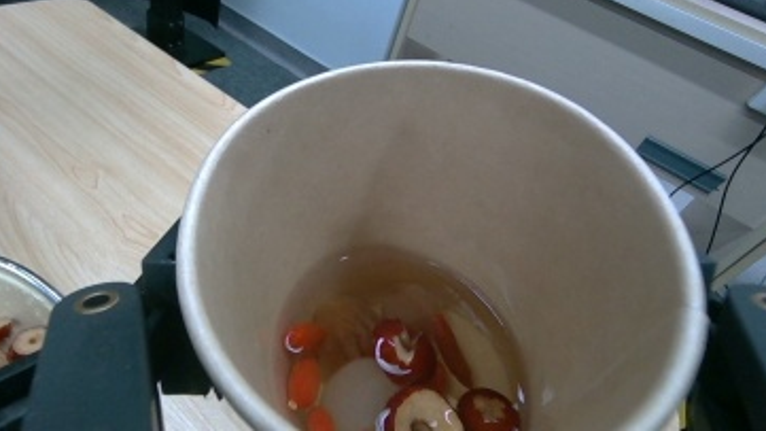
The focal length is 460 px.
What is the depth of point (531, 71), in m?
1.36
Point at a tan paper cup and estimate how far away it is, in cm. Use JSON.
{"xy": [433, 160], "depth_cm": 11.7}
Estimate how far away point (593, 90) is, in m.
1.28
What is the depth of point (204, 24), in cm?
187.3
